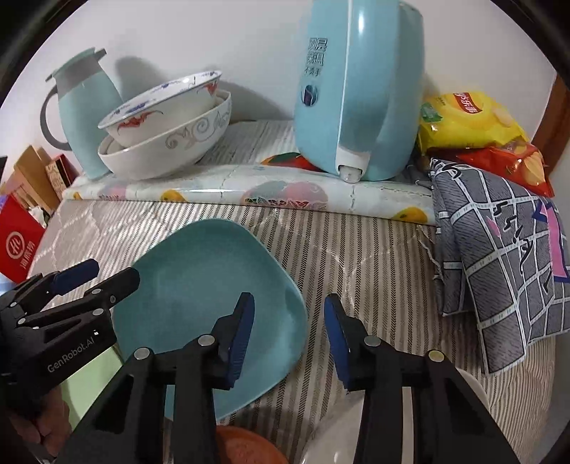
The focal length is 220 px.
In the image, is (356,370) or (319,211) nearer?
(356,370)

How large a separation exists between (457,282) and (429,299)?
31 mm

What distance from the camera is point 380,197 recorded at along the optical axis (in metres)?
0.183

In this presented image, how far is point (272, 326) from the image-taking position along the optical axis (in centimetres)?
14.8

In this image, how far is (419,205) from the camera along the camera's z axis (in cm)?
17.7

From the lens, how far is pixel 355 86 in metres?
0.099

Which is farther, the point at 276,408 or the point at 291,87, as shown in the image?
the point at 291,87

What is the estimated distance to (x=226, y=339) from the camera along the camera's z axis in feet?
0.251

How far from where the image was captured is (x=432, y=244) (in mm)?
186

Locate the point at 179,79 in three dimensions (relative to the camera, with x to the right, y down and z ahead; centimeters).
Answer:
(-18.0, -26.7, 25.0)

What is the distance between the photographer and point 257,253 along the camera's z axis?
0.163 m

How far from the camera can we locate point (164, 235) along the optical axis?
204mm

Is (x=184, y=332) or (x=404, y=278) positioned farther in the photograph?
(x=404, y=278)

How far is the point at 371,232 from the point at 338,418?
0.529ft

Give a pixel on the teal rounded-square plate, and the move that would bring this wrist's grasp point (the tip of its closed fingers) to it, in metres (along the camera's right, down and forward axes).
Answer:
[210, 286], offset (-0.065, -0.002, 0.038)

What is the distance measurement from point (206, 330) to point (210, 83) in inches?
9.67

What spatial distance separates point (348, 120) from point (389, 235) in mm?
115

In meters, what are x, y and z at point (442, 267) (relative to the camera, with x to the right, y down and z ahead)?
(0.135, 0.022, 0.158)
